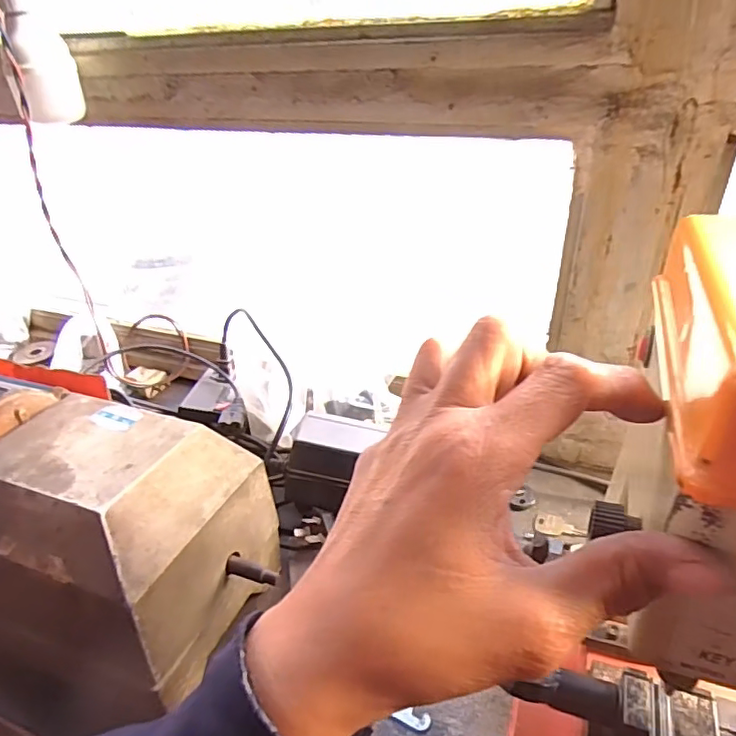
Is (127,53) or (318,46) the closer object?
(318,46)

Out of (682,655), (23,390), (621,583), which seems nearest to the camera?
(621,583)

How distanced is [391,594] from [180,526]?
20.2 centimetres

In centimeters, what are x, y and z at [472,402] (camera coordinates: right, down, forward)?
(3.7, 1.3, 20.0)

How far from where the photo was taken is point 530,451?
18.0 cm

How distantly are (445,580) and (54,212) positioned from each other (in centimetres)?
53.4

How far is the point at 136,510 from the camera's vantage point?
1.028ft

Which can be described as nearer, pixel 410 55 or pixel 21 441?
pixel 21 441

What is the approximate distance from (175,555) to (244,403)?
0.241m

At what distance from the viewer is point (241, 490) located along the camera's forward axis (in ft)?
1.231

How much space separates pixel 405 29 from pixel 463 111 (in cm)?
6.8

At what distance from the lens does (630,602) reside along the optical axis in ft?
0.554

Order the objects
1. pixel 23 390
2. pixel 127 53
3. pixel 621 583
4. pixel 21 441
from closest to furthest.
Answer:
pixel 621 583 < pixel 21 441 < pixel 23 390 < pixel 127 53

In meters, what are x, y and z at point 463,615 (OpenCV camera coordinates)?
(0.028, 0.073, 0.161)

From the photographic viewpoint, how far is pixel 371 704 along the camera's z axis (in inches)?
6.51

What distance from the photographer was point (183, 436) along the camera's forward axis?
35.9 cm

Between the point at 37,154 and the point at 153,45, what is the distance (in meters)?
0.141

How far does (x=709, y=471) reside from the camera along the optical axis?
16.2 cm

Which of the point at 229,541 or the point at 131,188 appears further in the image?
the point at 131,188

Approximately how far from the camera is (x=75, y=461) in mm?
335

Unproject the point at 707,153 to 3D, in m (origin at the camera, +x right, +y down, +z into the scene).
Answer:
(0.224, -0.140, 0.386)

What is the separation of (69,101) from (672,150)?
0.487 meters

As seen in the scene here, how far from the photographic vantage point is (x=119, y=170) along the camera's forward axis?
60.2 cm
